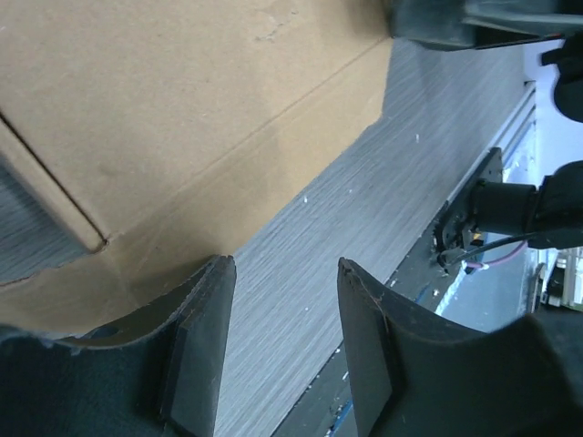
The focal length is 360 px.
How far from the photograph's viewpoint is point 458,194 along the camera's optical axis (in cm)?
41.9

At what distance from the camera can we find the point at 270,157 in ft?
0.534

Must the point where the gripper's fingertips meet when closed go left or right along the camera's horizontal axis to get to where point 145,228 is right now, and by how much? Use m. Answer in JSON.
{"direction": "left", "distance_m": 0.049}

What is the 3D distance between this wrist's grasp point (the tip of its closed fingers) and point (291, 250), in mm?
85

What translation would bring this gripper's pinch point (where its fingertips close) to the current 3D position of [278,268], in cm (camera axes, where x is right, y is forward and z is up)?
(-0.6, 7.8, -1.2)

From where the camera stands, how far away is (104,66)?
0.356 feet

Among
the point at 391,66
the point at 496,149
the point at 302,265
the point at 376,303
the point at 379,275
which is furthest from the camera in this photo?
the point at 496,149

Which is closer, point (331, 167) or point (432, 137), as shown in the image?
point (331, 167)

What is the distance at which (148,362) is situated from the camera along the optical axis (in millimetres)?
61

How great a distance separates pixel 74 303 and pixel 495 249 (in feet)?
1.793

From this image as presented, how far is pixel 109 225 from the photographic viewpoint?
0.118m

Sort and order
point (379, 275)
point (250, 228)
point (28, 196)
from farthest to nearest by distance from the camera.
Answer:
point (379, 275)
point (250, 228)
point (28, 196)

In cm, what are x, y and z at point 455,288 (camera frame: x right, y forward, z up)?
(21.0, 45.7, -8.7)

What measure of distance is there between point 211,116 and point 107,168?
43 mm

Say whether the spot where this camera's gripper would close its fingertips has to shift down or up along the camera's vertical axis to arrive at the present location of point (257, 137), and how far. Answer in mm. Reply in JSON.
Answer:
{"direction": "up", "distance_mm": 54}

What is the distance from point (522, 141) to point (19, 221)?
2.237 feet

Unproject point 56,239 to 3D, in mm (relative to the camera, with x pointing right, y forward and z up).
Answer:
(-92, 139, -8)

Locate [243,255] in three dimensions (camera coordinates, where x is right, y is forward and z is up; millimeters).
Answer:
(-28, 206, -20)

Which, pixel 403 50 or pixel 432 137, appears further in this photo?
pixel 432 137

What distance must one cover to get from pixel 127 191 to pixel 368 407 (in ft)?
0.325

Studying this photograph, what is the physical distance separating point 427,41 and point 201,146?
0.125m

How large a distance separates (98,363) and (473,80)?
0.472 m

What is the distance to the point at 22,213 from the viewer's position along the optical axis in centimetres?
13.0

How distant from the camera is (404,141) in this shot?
318mm

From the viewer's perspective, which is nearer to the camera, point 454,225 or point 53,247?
point 53,247

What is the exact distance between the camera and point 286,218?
0.227 m

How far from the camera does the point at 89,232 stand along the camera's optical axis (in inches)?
4.52
